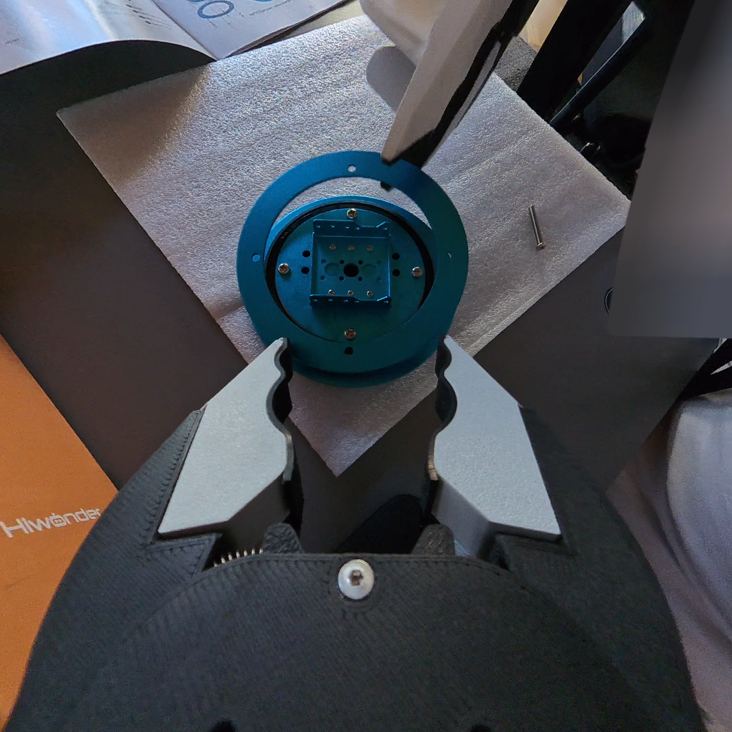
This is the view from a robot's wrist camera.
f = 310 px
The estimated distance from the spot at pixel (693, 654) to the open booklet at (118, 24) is 55.7 cm.
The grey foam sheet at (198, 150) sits 19.7 cm from the camera.
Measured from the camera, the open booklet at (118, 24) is 18.4 cm away.
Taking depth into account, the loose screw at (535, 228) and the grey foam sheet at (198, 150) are 23.3 cm apart.
